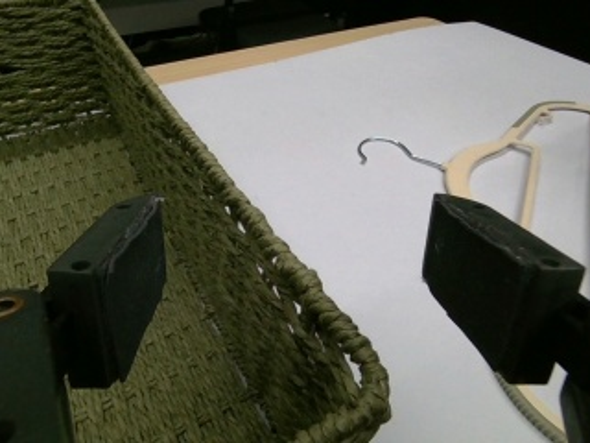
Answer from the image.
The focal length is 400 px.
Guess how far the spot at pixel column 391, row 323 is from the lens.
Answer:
253mm
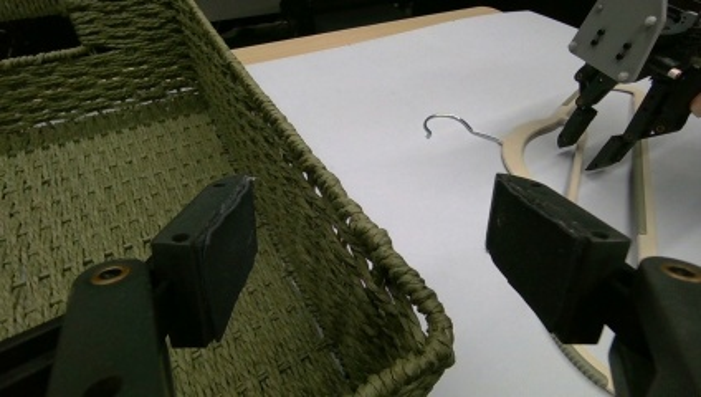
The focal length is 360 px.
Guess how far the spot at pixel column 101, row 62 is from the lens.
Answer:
329mm
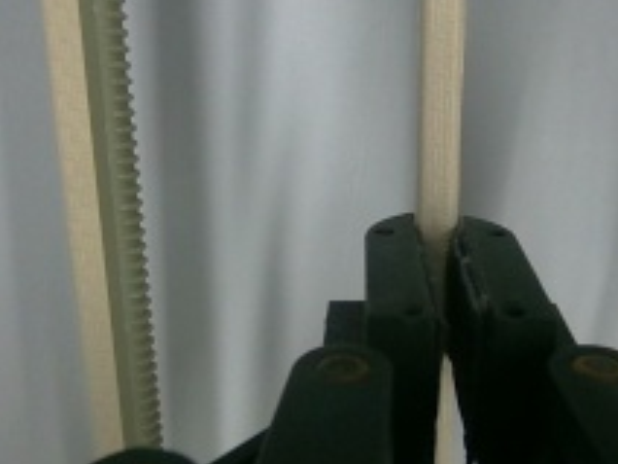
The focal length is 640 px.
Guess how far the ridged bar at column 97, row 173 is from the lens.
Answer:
99mm
